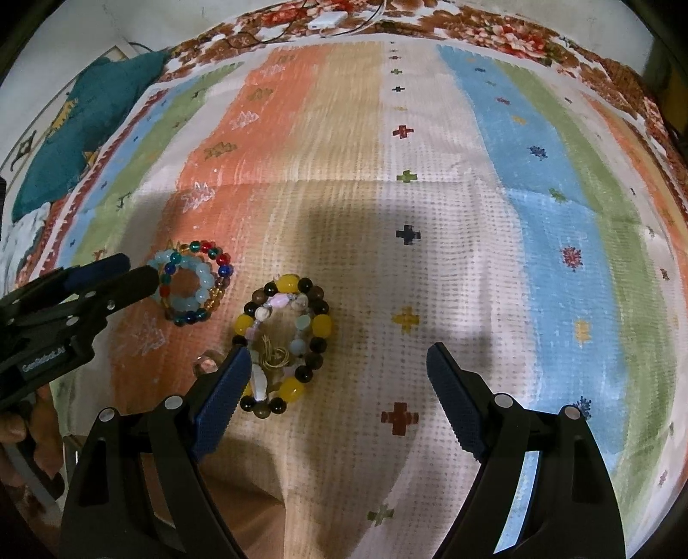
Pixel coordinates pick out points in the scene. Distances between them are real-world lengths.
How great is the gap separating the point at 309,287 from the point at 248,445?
10.7 cm

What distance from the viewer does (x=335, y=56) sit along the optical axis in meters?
0.318

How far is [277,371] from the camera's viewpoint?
0.478 ft

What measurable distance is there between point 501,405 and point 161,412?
0.355 feet

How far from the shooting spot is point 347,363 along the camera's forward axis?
14.5 cm

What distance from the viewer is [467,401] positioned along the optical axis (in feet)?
0.243

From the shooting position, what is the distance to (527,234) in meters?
0.159

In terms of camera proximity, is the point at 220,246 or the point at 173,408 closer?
the point at 173,408

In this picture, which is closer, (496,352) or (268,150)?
(496,352)

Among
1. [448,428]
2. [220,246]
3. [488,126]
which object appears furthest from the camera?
[488,126]

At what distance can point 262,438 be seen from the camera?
0.427 ft

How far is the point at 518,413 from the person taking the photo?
62 mm

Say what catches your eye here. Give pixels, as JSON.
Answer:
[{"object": "floral cover", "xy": [516, 34]}, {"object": "clear bead", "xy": [206, 363]}, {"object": "teal cloth", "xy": [86, 125]}]

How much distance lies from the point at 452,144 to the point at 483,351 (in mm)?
179

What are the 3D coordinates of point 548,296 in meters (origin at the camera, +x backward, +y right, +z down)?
(-0.141, 0.142, 0.010)

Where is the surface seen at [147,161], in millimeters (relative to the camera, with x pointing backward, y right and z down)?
(-268, -276, -170)

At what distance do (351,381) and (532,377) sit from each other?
112 millimetres

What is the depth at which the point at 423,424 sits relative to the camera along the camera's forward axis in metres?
0.123
